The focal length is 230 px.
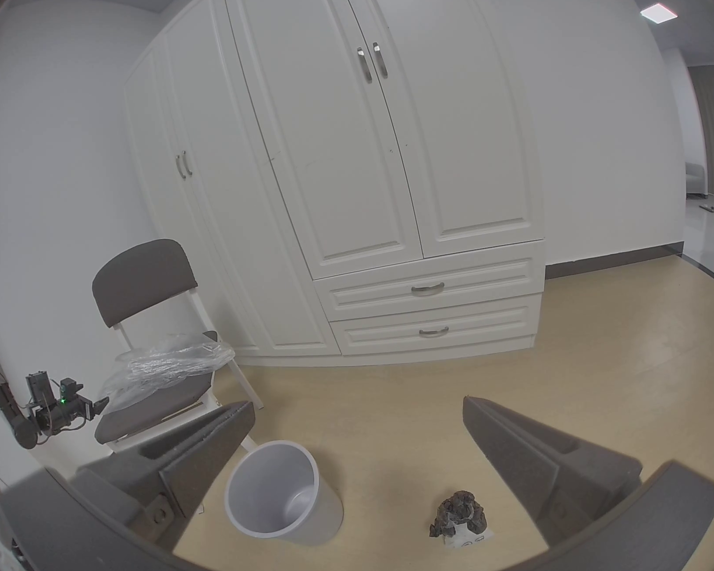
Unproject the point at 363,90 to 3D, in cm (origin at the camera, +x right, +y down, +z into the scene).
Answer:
(2.0, -54.4, 51.8)

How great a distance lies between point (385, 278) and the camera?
75.4cm

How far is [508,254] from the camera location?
0.622 m

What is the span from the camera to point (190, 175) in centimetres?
73.9

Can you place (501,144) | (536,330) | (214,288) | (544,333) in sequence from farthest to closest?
(214,288), (544,333), (536,330), (501,144)

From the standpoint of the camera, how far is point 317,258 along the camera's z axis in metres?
0.784

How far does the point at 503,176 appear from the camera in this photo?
1.763 feet

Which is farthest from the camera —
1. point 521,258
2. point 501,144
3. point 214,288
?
point 214,288

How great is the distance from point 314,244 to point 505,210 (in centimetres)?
61.0

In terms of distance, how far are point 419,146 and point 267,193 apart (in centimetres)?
50.6

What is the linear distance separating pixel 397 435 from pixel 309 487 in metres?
0.311

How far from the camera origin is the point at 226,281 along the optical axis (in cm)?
93.6

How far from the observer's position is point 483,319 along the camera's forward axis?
73.9 cm

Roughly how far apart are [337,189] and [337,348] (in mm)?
632

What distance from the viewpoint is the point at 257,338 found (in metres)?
1.050

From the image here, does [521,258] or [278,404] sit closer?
[521,258]

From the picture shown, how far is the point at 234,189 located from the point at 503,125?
2.898 feet

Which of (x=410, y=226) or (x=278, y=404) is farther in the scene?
(x=278, y=404)

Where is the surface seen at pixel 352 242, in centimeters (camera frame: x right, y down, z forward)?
(-1.5, -13.8, 73.1)

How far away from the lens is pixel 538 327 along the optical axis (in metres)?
0.833

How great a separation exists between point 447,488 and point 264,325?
0.933 meters

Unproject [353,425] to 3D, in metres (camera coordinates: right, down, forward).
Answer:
(-0.011, 0.485, 0.710)

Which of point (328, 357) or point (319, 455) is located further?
point (328, 357)
